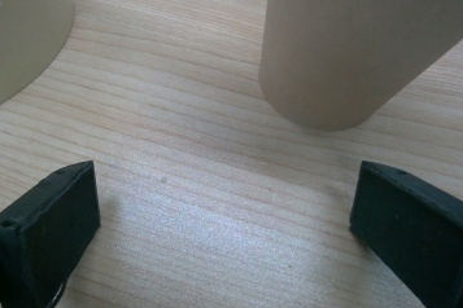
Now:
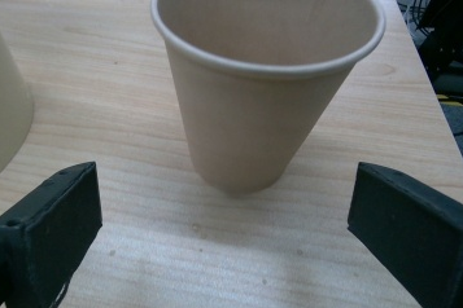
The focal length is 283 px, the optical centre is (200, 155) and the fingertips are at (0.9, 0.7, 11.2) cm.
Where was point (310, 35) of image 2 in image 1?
out of view
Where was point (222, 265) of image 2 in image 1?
[294, 209]
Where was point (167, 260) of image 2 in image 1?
[231, 196]
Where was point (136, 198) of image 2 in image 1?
[193, 122]
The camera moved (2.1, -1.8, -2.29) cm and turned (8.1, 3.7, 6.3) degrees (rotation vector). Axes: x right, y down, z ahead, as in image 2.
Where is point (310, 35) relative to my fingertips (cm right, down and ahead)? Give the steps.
Same point in image 1: out of view, so can't triangulate
Depth by eye ≈ 12.2 cm
Right of the camera = (x - centre x) × depth / focal length = (310 - 200) × 12.2 / 283 = 4.7 cm
Down from the camera = (y - centre y) × depth / focal length = (35 - 155) × 12.2 / 283 = -5.2 cm
From the fingertips = (right, down, depth) - fingertips = (4.7, -5.2, 12.2) - (0.9, 0.7, 11.2) = (3.8, -5.9, 1.0) cm
If I closed now, would that point be between the fingertips? no
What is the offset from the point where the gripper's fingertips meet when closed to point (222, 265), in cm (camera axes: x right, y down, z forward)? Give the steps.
Same point in image 1: (294, 209)
Lens distortion: small
Without the rotation = (294, 209) rotated by (-8.1, -3.7, -6.3) degrees = (285, 240)
Parallax in x = 285 - 222 = 63 px
Pixels from centre = 285 - 200 = 85 px
Depth = (focal length × move right - pixels from centre × move ahead) / parallax = (283 × 2.1 - 85 × (-2.29)) / 63 = (594.3 - (-194.65)) / 63 = 788.95 / 63 = 12.5 cm
Right of the camera = (x - centre x) × depth / focal length = (222 - 200) × 12.5 / 283 = 1.0 cm
Down from the camera = (y - centre y) × depth / focal length = (265 - 155) × 12.5 / 283 = 4.9 cm
From the fingertips = (right, down, depth) - fingertips = (1.0, 4.9, 12.5) - (0.9, 0.7, 11.2) = (0.1, 4.2, 1.3) cm
If I closed now, would that point be between the fingertips? no
